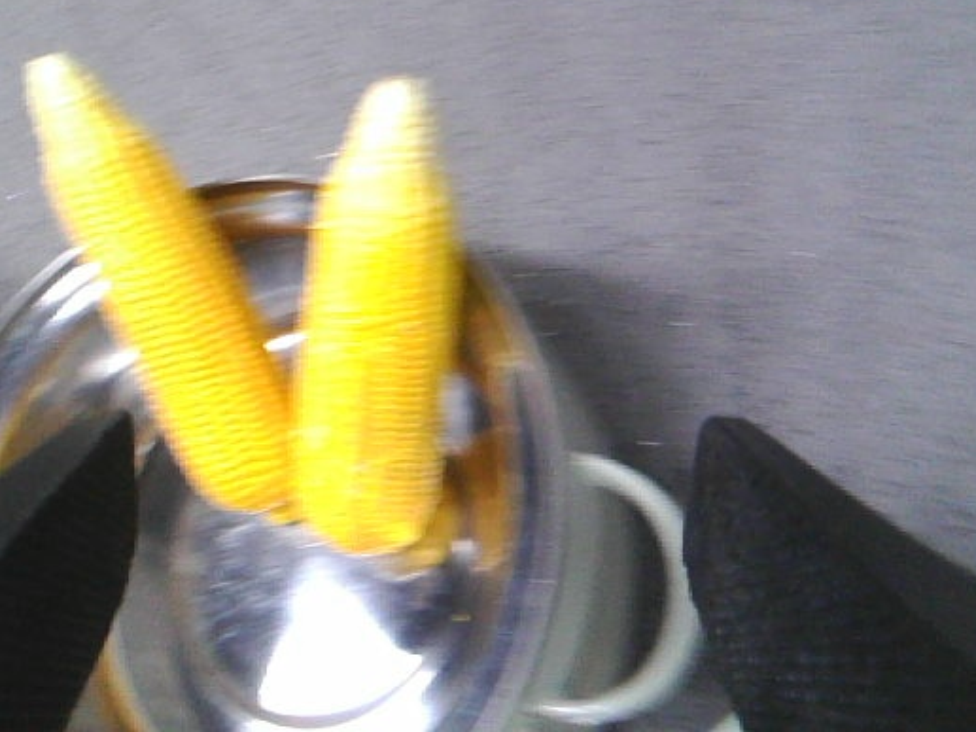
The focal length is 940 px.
### What lateral and vertical jog brings the TCP onto the line toward the pot at column 252, row 627? I need it in inches.
left by 2.7 inches / down by 8.6 inches

### At what distance from the camera does the pot at column 252, row 627 appear? I need it in inches.
15.6 inches

